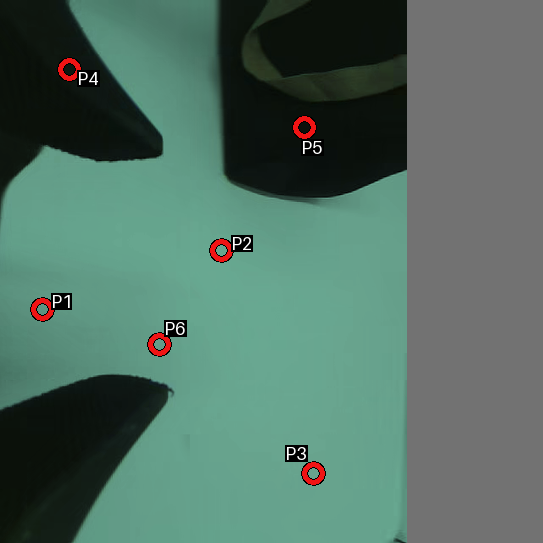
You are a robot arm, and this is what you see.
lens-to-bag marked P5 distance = 36.5 centimetres
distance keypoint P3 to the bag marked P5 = 35.6 centimetres
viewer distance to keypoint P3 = 45.5 centimetres
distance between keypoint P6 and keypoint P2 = 11.0 centimetres
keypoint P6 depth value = 36.2 centimetres
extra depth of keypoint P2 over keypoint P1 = 9.9 centimetres
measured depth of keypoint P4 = 7.4 centimetres
